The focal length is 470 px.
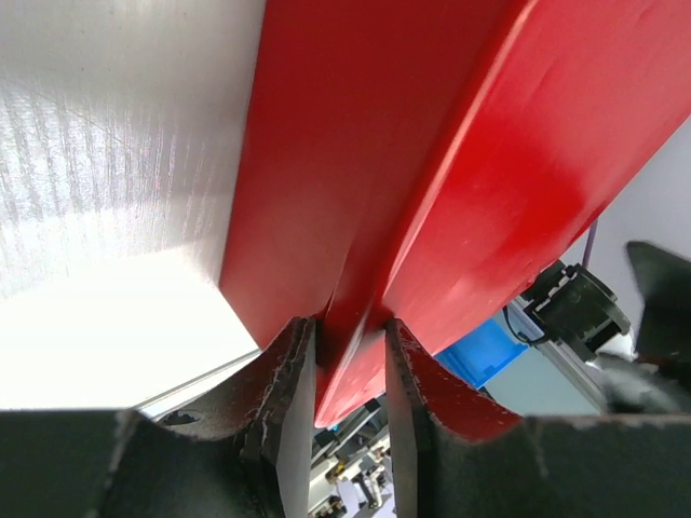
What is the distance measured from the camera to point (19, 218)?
0.375 ft

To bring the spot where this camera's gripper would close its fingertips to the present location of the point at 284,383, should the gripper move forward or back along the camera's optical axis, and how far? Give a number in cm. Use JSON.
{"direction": "back", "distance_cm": 6.0}

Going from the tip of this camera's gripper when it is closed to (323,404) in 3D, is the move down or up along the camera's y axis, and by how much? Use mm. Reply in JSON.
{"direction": "down", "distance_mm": 28}

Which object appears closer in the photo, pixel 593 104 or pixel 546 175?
pixel 593 104

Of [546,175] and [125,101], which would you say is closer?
[125,101]

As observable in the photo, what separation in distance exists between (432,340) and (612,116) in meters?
0.114

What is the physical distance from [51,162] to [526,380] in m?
0.943

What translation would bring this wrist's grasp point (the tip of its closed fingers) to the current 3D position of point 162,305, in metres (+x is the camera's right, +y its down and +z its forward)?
(-0.074, -0.001, 0.036)

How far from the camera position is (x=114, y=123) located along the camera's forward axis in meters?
0.111

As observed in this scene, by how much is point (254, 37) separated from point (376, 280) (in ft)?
0.222

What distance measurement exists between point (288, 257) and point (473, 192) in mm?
59

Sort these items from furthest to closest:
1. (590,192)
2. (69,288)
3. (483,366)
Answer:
(483,366)
(590,192)
(69,288)

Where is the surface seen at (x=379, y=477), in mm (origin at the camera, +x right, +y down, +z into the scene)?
(244, 1561, 3312)

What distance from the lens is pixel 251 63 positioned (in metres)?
0.123

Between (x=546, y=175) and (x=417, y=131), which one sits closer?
(x=417, y=131)

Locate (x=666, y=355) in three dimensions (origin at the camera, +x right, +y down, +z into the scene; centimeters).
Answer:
(22.4, 6.7, 31.8)

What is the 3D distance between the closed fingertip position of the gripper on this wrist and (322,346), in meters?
0.013

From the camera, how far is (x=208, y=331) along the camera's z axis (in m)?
0.229

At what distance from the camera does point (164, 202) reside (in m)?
0.142

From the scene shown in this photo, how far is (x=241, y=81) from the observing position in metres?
0.125

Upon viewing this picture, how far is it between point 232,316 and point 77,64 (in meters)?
0.154

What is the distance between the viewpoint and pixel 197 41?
0.355 feet

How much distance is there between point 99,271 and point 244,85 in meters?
0.073

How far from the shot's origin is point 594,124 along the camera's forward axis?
14.1 cm

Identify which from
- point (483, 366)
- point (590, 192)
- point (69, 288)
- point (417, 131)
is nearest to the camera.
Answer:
point (417, 131)

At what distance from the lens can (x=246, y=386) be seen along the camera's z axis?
8.7 cm

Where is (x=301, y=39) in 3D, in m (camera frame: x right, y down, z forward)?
(-0.010, -0.051, 0.108)
